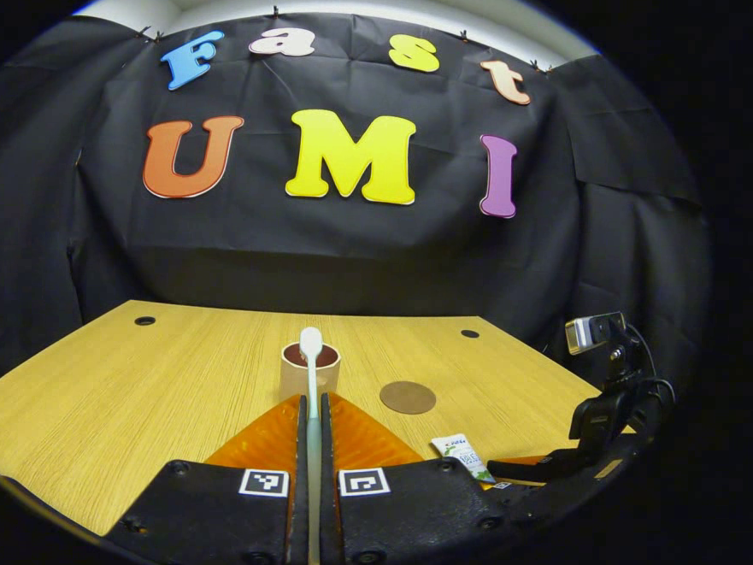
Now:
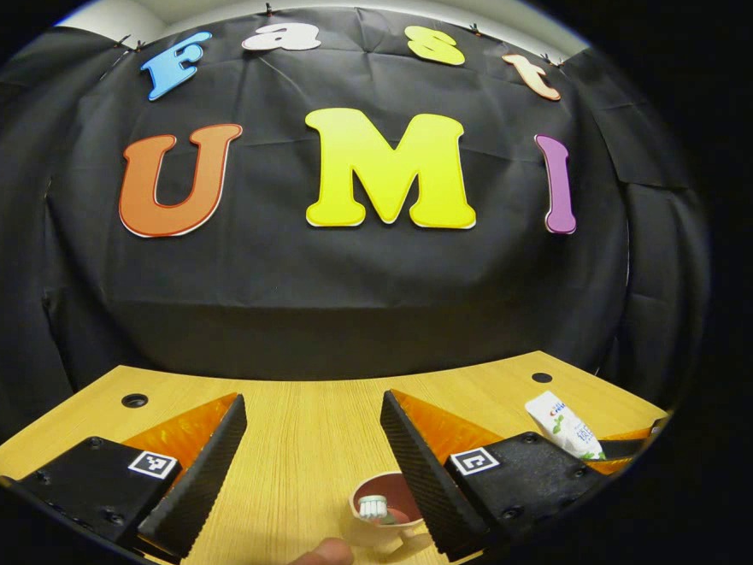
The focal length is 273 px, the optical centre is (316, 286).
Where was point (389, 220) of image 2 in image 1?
[345, 194]
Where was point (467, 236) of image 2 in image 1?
[407, 210]
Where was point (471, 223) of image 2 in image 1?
[410, 201]
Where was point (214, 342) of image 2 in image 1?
[209, 277]
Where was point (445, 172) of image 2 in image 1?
[394, 161]
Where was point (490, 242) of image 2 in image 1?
[426, 216]
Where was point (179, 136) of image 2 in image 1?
[194, 122]
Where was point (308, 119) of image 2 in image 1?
[294, 117]
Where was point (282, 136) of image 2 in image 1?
[274, 128]
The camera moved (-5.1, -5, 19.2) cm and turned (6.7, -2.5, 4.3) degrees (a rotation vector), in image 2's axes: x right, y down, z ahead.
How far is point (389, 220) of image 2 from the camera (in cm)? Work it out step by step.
In image 1: (345, 194)
Lens distortion: too large to triangulate
Estimated depth ≈ 48.5 cm
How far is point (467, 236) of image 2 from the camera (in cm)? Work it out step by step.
In image 1: (407, 210)
Lens distortion: too large to triangulate
Estimated depth ≈ 48.6 cm
